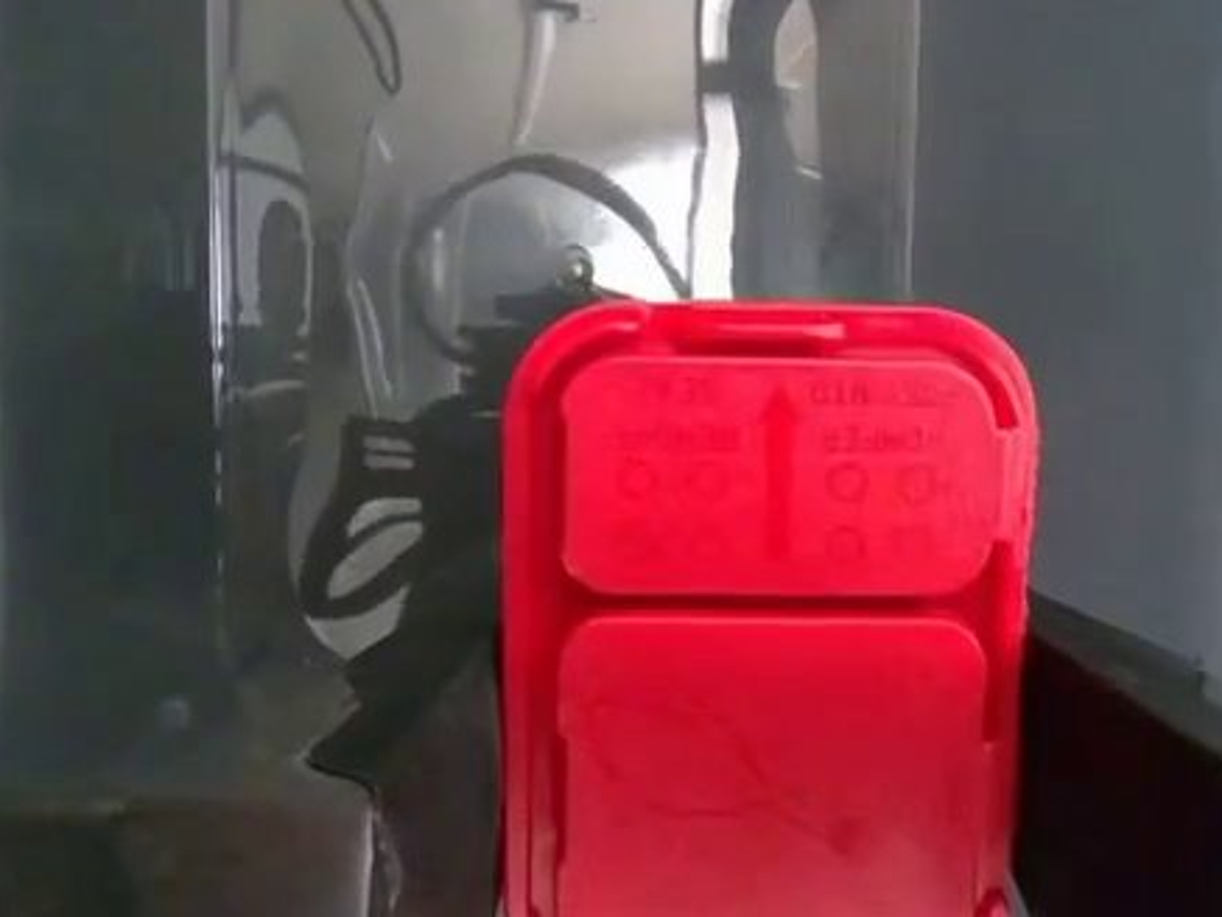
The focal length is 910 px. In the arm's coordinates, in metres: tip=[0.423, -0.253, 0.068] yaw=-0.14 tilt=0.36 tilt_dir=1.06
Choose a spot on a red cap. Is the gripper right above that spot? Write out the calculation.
Red cap: at (764, 636)
Where the gripper would land: (740, 601)
Gap right in the image ≈ -0.006 m, ignoring height (the point only appears right of the landing spot because of the viewpoint)
Gap up in the image ≈ 0.004 m
Image right, in the arm's axes = (cos(yaw), sin(yaw)) = (cos(-0.14), sin(-0.14)) = (0.990, -0.140)
Image up, in the arm's axes = (-sin(yaw), cos(yaw)) = (0.140, 0.990)
Move = gap right × image right + gap up × image up = -0.006 × (0.990, -0.140) + 0.004 × (0.140, 0.990) = (-0.005, 0.005) m
New position = tip + move = (0.423, -0.253) + (-0.005, 0.005) = (0.418, -0.248) m
Distance to move = √((-0.005)² + 0.005²) = 0.007 m
Lined up (within 0.02 m)? 0.007 < 0.02, so yes
